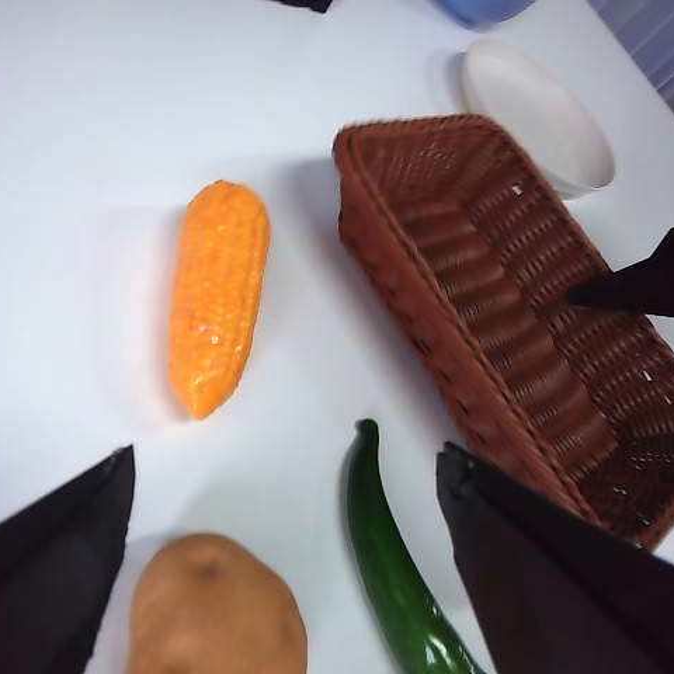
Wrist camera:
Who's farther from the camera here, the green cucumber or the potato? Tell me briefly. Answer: Probably the green cucumber.
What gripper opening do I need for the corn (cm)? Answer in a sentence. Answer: It's about 4.4 cm across.
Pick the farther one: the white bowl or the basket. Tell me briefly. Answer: The white bowl.
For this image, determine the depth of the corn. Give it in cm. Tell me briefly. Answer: Depth: 30.5 cm.
